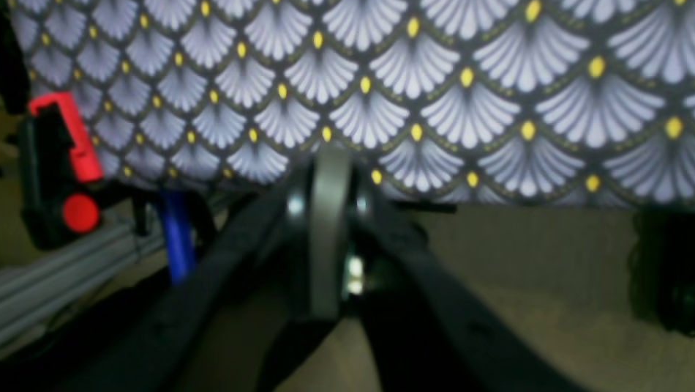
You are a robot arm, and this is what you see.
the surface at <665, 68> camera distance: 12.6 cm
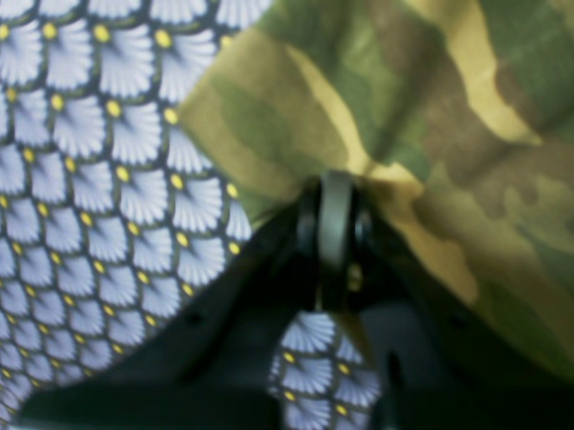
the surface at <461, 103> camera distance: 9.8 cm
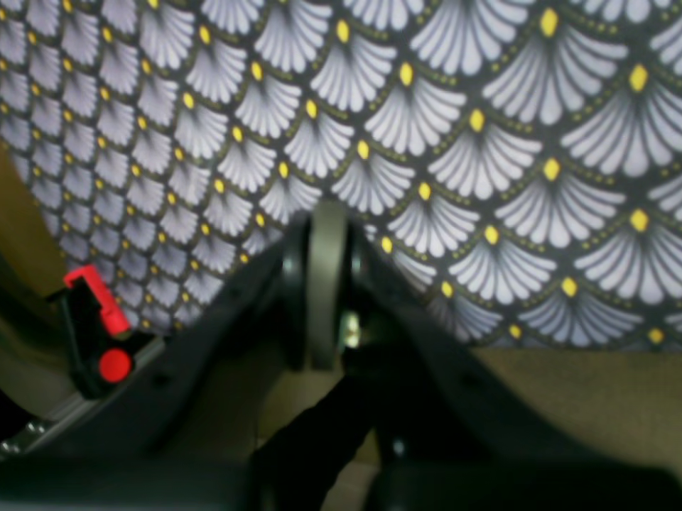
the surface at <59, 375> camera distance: 95.9 cm
